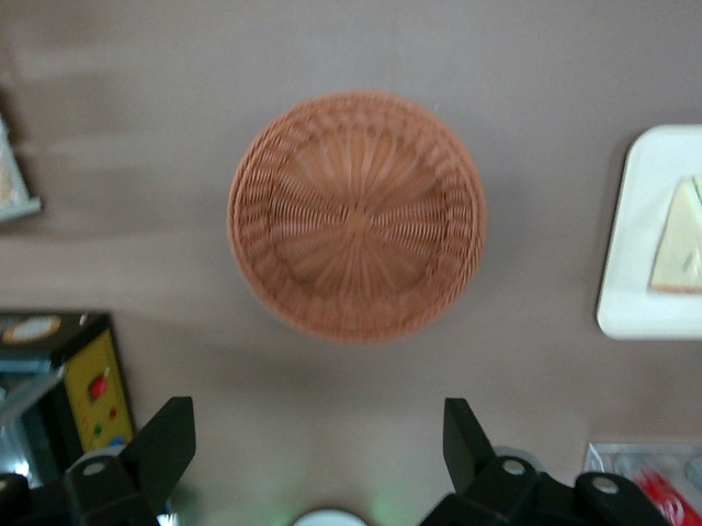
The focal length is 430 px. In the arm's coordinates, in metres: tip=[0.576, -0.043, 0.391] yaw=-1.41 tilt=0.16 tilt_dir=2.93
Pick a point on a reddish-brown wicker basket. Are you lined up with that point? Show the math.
Reddish-brown wicker basket: pixel (357, 219)
Going straight down, the gripper lands at: (359, 216)
Gap right in the picture ≈ -0.003 m
Gap up in the picture ≈ -0.004 m
Picture right, in the arm's axes = (cos(yaw), sin(yaw)) = (cos(-1.41), sin(-1.41)) = (0.160, -0.987)
Picture up, in the arm's axes = (-sin(yaw), cos(yaw)) = (0.987, 0.160)
Move = gap right × picture right + gap up × picture up = -0.003 × (0.160, -0.987) + (-0.004) × (0.987, 0.160) = (-0.004, 0.002) m
Target = tip + move = (0.576, -0.043) + (-0.004, 0.002) = (0.572, -0.041) m
Distance to move = √((-0.004)² + 0.002²) = 0.004 m
Lined up (within 0.02 m)? 0.004 < 0.02, so yes
